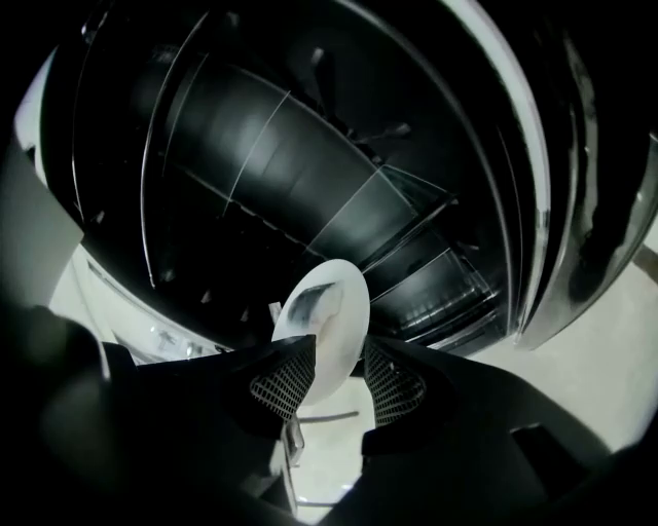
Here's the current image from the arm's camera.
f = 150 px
Q: How far off is the surface at (374, 313) from whoever took this picture, in cm?
A: Approximately 40.8 cm.
Q: Which one's further back, the surface at (214, 336) or the surface at (327, 200)?
A: The surface at (327, 200).
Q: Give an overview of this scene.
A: A wide-angle view shows two dark gripper fingers with a pale oval object between them. Behind it is a dark, curved-looking interior with thin bright lines and glossy panels. Pale surfaces show around the edges.
Q: Please report the distance between the lens and the spot at (308, 186). (in cm)
A: Approximately 32.8 cm.
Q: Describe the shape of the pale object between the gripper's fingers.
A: It looks like a smooth, rounded oval.
Q: Given 90 cm, is the surface at (326, 243) nearer the camera than that? True or false?
A: True.
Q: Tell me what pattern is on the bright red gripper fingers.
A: The fingers are black, not red; their pads have a grid pattern.
